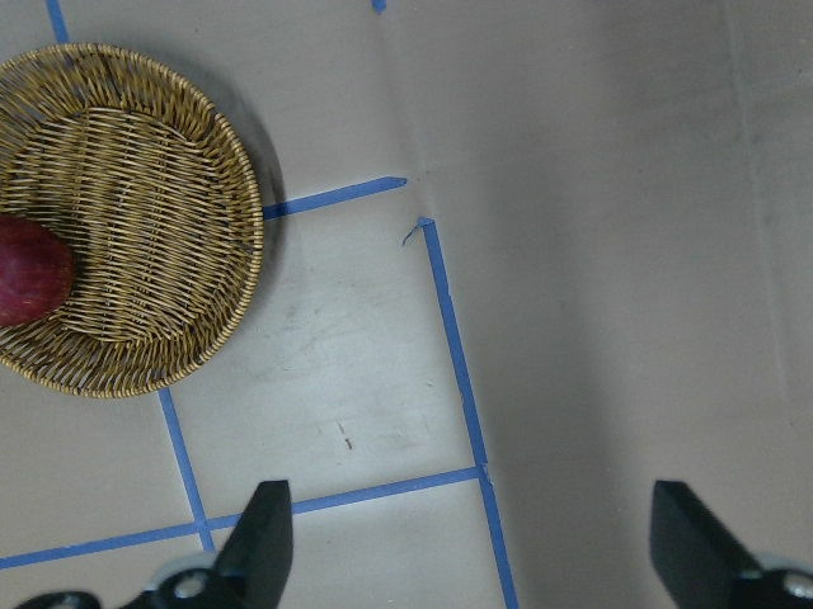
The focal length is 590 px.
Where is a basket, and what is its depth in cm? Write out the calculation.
Position in the image: (120, 157)
Edges: (131, 52), (131, 395)
Size in the image = 395 - 52 = 343 px
Actual size ≈ 24.3 cm
Depth = focal length * actual size / size in the image = 590 * 24.3 / 343 = 41.8 cm
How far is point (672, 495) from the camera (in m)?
0.122
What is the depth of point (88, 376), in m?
0.450
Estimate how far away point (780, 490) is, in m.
0.470
